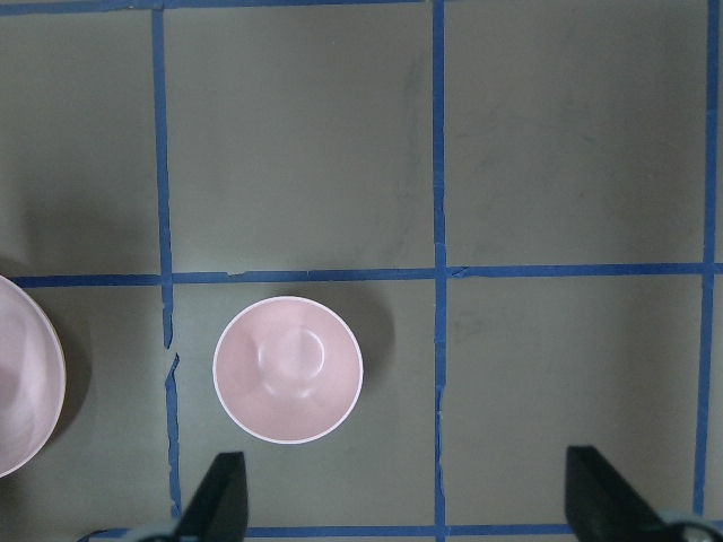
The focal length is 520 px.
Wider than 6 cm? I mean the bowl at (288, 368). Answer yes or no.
yes
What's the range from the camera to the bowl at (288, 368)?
about 0.465 m
